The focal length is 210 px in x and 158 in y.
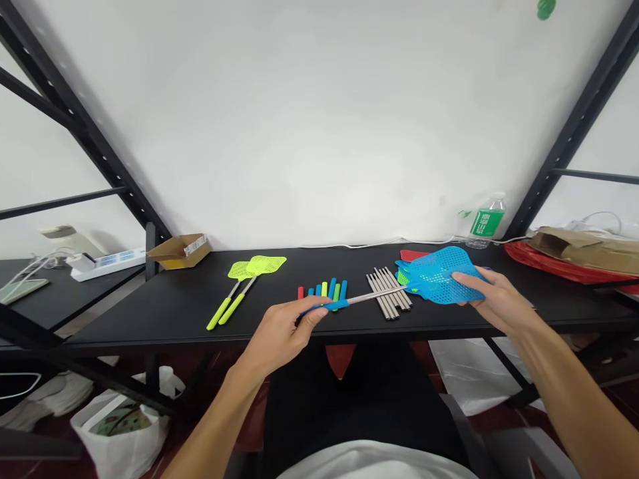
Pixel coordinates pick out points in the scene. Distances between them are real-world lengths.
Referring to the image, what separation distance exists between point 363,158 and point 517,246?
0.561 meters

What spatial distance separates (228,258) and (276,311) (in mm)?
513

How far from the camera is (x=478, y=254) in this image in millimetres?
653

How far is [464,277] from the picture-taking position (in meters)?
0.275

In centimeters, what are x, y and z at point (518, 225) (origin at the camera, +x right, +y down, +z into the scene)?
(65.8, -6.1, 63.6)

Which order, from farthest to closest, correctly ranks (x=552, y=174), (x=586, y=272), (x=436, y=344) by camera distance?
(x=436, y=344)
(x=552, y=174)
(x=586, y=272)

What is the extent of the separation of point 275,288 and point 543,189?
83.7cm

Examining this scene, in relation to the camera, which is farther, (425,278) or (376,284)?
(376,284)

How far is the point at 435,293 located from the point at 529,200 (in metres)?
0.621

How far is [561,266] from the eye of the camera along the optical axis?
0.457m

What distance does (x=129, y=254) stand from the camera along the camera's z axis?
29.52 inches

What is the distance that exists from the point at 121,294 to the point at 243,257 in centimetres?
30.4

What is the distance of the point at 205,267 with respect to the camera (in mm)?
684

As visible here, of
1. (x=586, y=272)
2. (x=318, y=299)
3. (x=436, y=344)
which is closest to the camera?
(x=318, y=299)

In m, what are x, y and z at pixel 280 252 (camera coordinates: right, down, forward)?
(-0.130, 0.059, 0.743)

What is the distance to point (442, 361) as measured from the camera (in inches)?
35.96

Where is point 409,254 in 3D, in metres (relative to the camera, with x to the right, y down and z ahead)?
(0.278, 0.060, 0.626)

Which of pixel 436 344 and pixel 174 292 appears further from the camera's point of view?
pixel 436 344

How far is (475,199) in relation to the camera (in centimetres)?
62.0

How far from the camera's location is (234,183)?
0.682 metres

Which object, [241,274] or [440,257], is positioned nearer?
[440,257]

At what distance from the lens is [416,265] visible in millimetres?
311

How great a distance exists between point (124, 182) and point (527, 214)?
3.862ft
